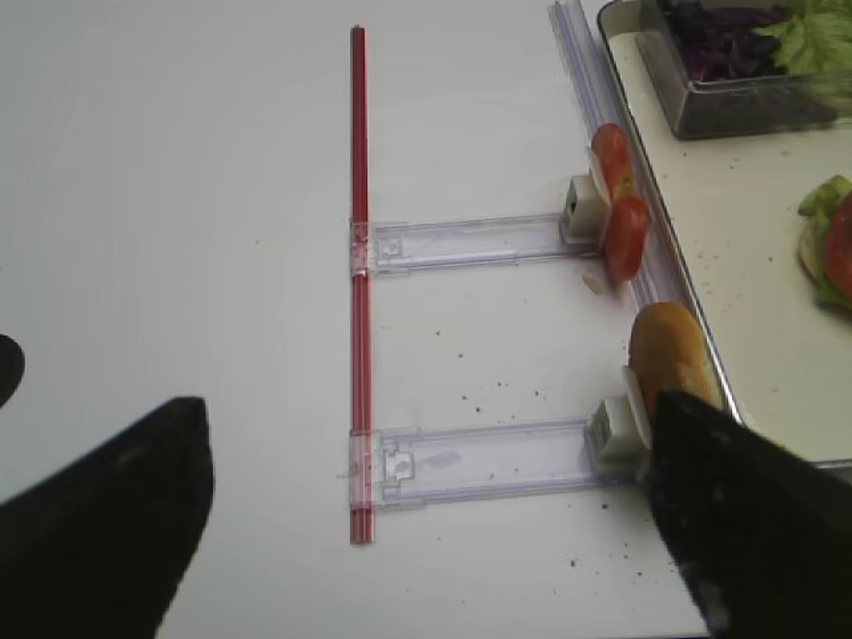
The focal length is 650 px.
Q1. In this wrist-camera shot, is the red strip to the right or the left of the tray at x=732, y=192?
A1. Left

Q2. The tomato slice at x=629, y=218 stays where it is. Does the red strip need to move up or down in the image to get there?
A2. Up

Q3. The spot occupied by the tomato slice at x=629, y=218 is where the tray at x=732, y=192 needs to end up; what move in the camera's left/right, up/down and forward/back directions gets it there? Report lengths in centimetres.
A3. Left by 8.9 centimeters, down by 2.5 centimeters and back by 7.7 centimeters

